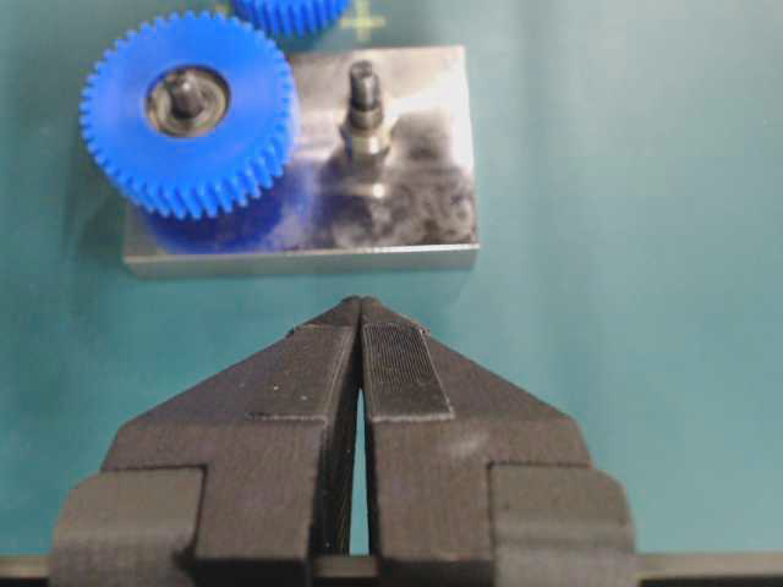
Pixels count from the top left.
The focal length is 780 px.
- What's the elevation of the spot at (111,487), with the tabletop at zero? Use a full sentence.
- The spot at (111,487) is 9.4 in above the tabletop.
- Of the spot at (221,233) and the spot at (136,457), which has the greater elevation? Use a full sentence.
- The one that's higher is the spot at (136,457).
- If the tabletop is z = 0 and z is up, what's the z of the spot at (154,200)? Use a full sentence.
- The spot at (154,200) is 2.2 in above the tabletop.
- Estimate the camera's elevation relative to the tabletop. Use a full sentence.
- The lens's height over the tabletop is 12.1 in.
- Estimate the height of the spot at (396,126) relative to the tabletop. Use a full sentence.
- Measured up from the tabletop, the spot at (396,126) is at 0.8 in.
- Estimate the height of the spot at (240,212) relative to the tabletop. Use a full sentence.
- Relative to the tabletop, the height of the spot at (240,212) is 0.8 in.
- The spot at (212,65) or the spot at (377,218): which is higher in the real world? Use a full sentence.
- Of the spot at (212,65) and the spot at (377,218), the spot at (212,65) is higher.
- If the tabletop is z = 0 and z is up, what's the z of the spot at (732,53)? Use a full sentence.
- The spot at (732,53) is 0.0 in above the tabletop.
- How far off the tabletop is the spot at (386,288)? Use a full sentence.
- The spot at (386,288) is 0.0 in above the tabletop.
